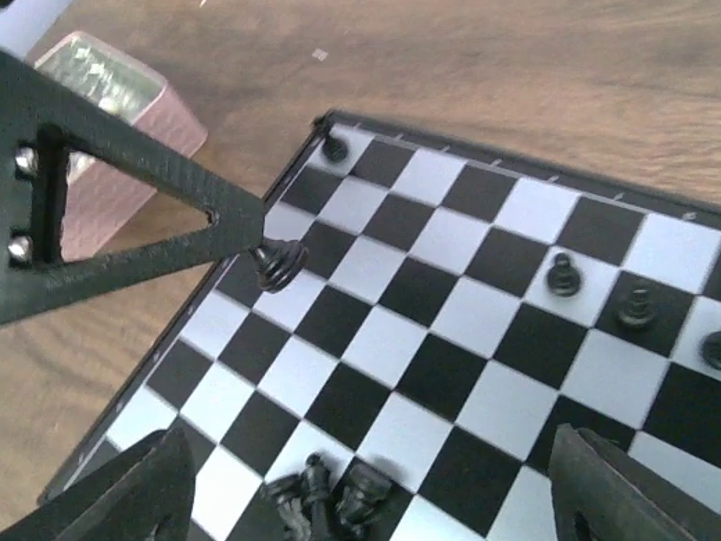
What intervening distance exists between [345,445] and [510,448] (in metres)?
0.071

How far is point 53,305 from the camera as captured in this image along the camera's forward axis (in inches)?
5.24

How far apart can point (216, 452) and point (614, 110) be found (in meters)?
0.279

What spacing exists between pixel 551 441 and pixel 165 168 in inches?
6.81

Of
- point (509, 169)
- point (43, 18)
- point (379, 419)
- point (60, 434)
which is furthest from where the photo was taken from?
point (43, 18)

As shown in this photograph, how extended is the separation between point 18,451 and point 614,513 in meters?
0.351

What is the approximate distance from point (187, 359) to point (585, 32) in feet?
1.021

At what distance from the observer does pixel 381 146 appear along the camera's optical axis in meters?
0.323

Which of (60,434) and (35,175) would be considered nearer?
(35,175)

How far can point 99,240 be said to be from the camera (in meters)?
0.382

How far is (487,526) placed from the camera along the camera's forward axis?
20.6cm

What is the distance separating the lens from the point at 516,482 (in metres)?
0.210

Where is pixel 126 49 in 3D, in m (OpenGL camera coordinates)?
(-0.227, 0.215, -0.522)

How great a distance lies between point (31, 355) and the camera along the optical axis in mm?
356

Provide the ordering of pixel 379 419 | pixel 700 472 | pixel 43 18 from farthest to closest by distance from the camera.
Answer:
1. pixel 43 18
2. pixel 379 419
3. pixel 700 472

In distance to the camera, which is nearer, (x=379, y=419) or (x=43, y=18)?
(x=379, y=419)

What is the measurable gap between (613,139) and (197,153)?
0.929 ft

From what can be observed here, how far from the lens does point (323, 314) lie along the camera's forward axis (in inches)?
10.90

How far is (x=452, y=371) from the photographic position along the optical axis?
0.240 m

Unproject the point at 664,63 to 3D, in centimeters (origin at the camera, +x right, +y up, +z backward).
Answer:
(17.5, 11.9, -30.6)

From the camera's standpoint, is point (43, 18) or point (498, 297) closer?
point (498, 297)

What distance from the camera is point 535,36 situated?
35.0cm

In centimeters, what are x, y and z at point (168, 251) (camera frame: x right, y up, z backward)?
(-5.3, 0.5, -15.0)
